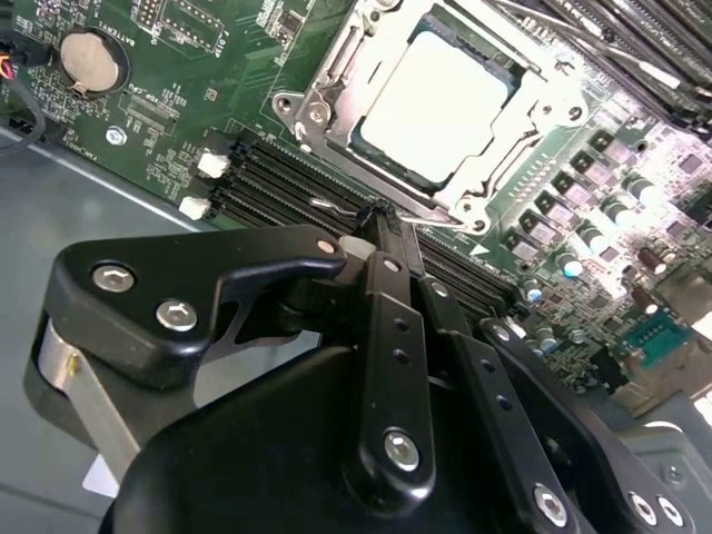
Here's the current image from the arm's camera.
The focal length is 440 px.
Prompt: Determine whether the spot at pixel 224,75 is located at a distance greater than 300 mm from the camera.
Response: no

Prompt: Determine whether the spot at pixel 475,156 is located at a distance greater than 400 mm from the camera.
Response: no

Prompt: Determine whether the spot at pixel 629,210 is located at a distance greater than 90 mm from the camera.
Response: yes

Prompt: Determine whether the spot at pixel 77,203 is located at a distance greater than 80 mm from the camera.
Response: yes

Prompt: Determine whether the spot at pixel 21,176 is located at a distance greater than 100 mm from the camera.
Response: yes

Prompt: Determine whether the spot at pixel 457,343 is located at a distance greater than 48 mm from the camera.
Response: yes

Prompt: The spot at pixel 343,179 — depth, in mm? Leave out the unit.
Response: 182

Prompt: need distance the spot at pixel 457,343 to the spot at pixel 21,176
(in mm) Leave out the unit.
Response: 171

